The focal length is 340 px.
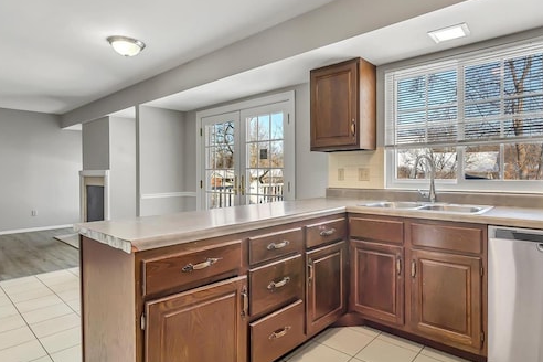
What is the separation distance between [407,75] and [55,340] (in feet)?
11.1

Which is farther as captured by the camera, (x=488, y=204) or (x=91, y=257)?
(x=488, y=204)

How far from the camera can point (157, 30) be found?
9.71ft

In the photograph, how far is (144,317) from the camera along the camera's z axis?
1.40 meters

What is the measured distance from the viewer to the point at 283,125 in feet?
12.6

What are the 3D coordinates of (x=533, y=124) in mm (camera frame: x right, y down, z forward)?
(1802, -390, 2140)

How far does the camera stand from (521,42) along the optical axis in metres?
2.14

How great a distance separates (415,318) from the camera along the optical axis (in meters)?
2.10

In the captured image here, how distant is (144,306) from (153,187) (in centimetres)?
371

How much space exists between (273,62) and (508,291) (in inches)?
92.2

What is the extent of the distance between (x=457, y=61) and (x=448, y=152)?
0.71m

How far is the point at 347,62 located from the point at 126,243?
218 centimetres

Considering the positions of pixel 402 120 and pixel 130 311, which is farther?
pixel 402 120

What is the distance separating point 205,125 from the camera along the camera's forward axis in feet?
16.2

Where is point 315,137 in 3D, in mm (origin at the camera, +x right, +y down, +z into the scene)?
(393, -385, 2930)

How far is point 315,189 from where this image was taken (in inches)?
139

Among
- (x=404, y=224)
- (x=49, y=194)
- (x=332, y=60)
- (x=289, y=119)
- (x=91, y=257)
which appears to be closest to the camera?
(x=91, y=257)

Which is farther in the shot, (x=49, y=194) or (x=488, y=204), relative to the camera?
(x=49, y=194)

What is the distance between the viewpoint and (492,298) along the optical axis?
1.78 m

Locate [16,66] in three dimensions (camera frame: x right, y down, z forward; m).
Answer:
(-2.88, -1.30, 4.08)

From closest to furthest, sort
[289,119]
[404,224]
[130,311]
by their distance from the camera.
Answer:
[130,311]
[404,224]
[289,119]

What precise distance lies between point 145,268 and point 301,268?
1.01 meters

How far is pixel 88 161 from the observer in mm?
6377
